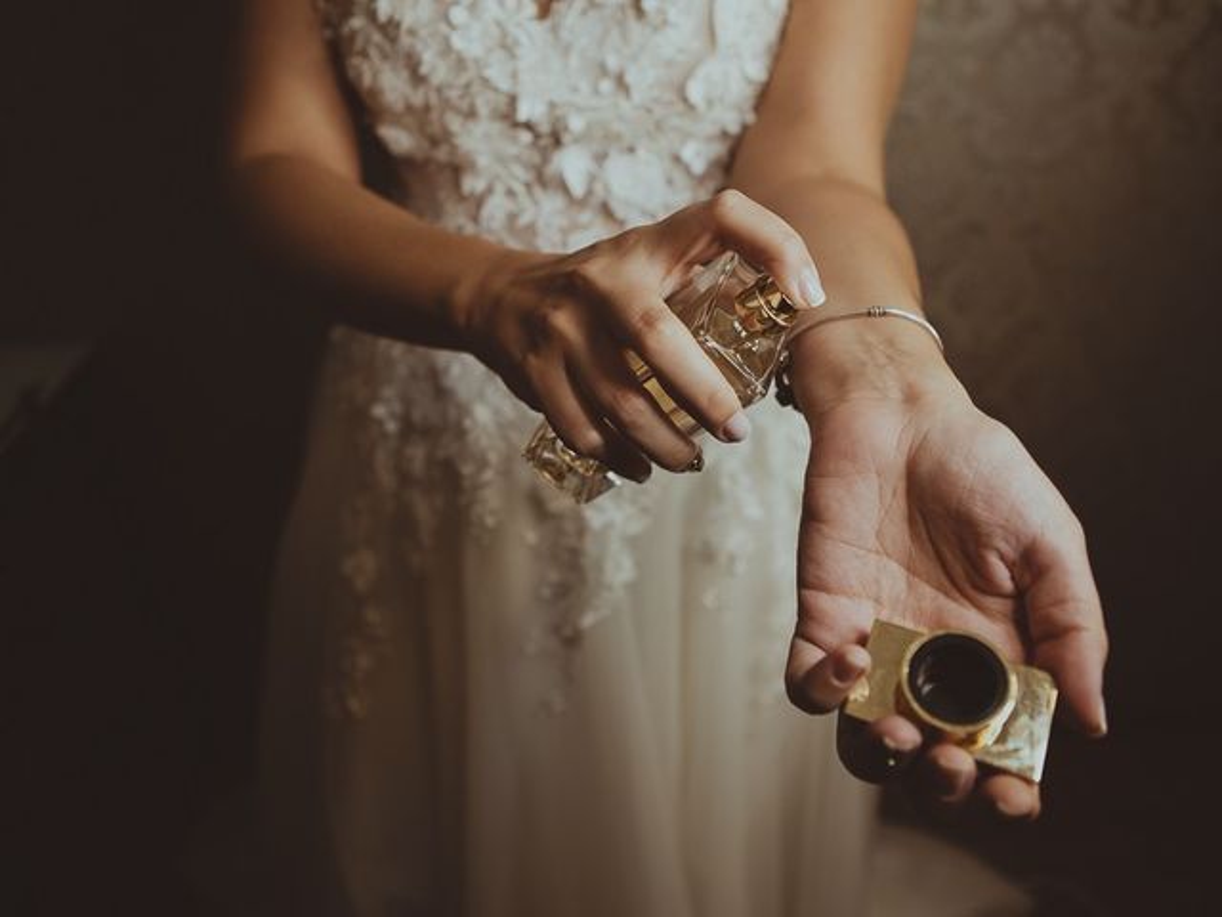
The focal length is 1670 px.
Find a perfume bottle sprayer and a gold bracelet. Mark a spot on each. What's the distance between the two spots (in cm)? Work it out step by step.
Perfume bottle sprayer: at (722, 335), depth ~ 54.5 cm
Gold bracelet: at (863, 314), depth ~ 58.8 cm
Offset across the image ~ 5.4 cm
Depth offset = 58.8 - 54.5 = 4.3 cm
Total distance = sqrt(offset across the image**2 + depth offset**2) = sqrt(5.4**2 + 4.3**2) = 6.9 cm
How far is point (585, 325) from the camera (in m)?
0.54
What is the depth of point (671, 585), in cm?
71.5
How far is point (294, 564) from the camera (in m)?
0.80
